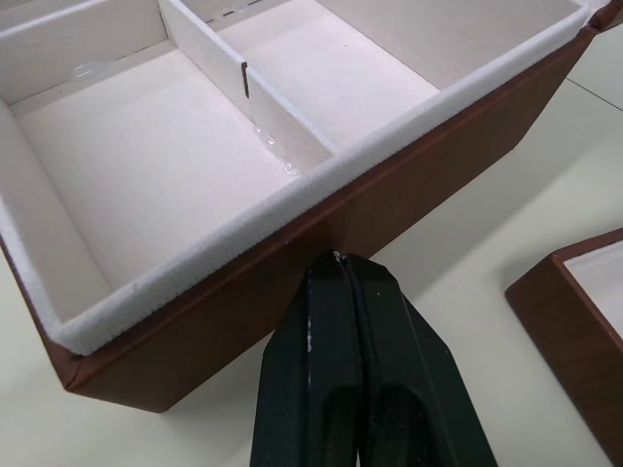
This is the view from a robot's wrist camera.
<question>Where along the depth axis is the spot at (283,207), counting from the camera?
A: 74 millimeters
B: 132 millimeters
C: 41 millimeters</question>
<answer>A</answer>
<question>Find which of the spot at (242,155) and the spot at (552,279) lies farther from the camera.
A: the spot at (552,279)
B: the spot at (242,155)</question>
<answer>B</answer>
<question>What is the Euclidean distance between the spot at (552,279) and the spot at (74,390)?
A: 275 millimeters
B: 79 millimeters
C: 120 millimeters
D: 182 millimeters</question>
<answer>C</answer>
